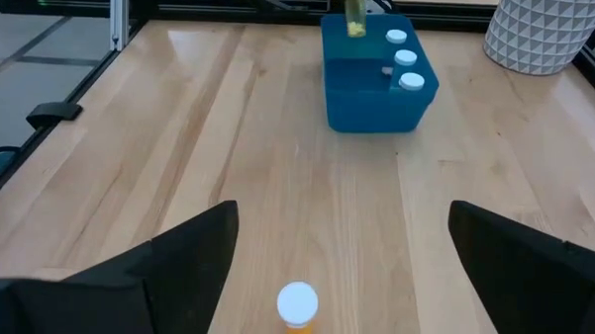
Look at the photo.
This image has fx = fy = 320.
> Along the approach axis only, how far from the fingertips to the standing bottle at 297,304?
Approx. 6.0 centimetres
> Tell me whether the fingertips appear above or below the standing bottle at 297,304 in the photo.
Above
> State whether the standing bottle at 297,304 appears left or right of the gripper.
Left
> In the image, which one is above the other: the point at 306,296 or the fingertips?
The fingertips
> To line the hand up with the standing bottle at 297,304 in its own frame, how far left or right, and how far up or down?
Left 2.0 centimetres / down 10.2 centimetres
